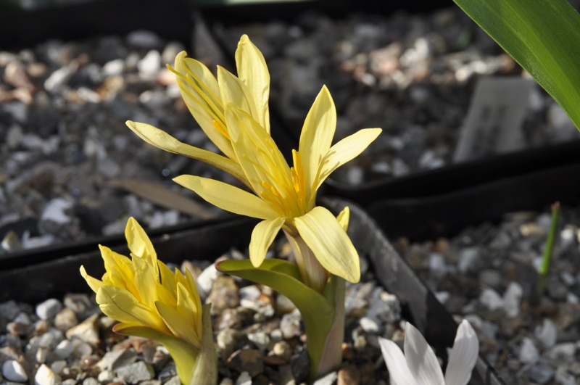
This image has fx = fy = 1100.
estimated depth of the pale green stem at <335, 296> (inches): 8.7
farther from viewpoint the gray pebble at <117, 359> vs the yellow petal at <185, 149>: gray pebble
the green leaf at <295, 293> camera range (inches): 8.4
